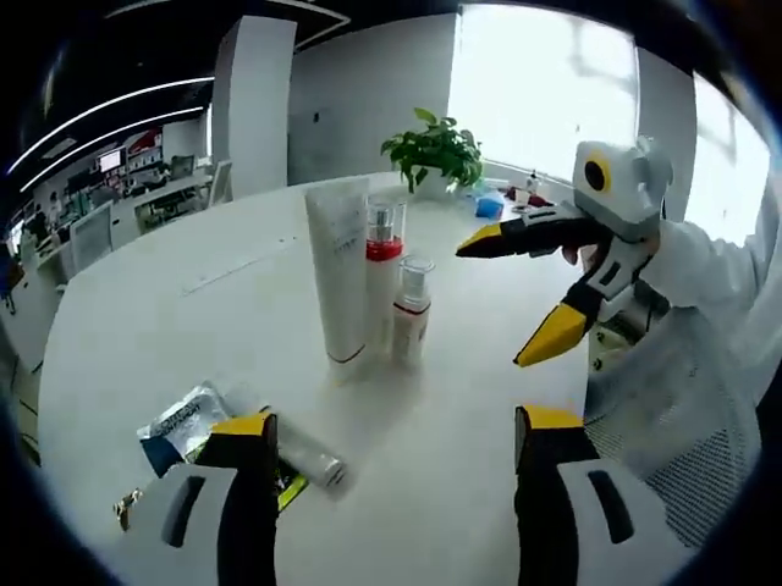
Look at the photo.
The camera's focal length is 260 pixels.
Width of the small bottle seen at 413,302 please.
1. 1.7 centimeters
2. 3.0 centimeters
2.
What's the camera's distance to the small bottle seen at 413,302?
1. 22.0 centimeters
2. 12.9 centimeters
1.
